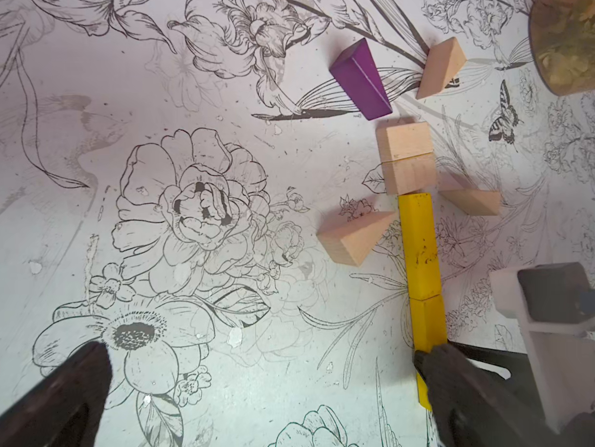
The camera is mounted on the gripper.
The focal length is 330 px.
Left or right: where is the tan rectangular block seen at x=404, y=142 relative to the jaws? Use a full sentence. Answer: Relative to the gripper, the tan rectangular block seen at x=404, y=142 is on the right.
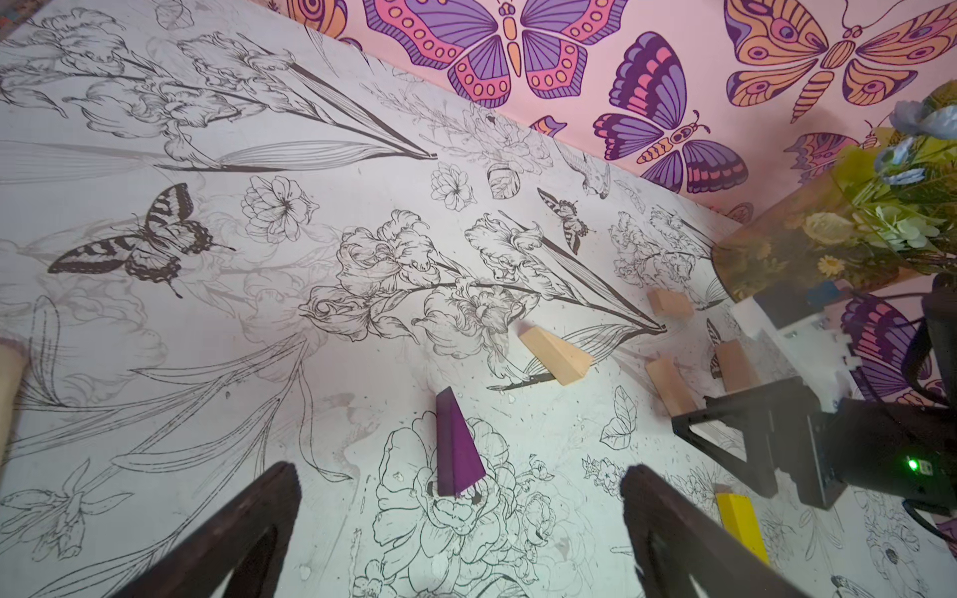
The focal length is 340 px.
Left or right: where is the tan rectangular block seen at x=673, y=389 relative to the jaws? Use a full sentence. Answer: Relative to the gripper, the tan rectangular block seen at x=673, y=389 is on the right.
